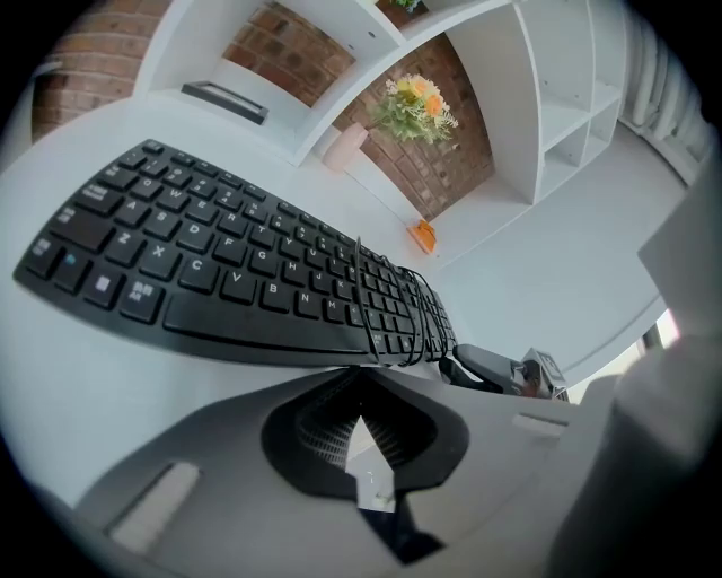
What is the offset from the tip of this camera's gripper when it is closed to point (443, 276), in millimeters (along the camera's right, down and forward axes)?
(370, -96, 636)

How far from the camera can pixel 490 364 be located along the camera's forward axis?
168 millimetres

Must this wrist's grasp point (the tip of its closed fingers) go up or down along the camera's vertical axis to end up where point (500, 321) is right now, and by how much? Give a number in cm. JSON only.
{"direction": "down", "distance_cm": 9.1}

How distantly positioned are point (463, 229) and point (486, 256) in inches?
6.64

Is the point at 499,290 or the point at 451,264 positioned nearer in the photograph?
the point at 499,290

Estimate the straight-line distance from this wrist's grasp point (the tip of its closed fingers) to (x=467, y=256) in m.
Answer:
0.758

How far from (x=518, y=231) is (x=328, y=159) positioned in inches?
29.77

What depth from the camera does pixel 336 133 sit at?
379mm

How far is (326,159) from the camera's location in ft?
1.135

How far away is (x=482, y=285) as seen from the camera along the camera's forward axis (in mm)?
632

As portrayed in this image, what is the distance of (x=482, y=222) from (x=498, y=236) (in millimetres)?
94

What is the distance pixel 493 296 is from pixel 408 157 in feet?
2.154

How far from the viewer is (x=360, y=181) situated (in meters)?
0.516

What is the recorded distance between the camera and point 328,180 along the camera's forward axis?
0.326 m

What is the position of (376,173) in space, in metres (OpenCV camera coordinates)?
(0.046, -0.374, 0.508)

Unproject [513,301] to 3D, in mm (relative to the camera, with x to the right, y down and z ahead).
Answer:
(597, 66, 541)

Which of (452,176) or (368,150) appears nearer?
(368,150)

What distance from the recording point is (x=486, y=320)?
1.974ft

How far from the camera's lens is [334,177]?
355 millimetres

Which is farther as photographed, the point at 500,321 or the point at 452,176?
the point at 452,176

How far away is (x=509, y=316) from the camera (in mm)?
544

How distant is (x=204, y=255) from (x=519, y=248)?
880mm

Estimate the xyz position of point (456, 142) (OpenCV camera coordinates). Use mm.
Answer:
(393, -599, 535)

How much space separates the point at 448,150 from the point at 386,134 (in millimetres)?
300
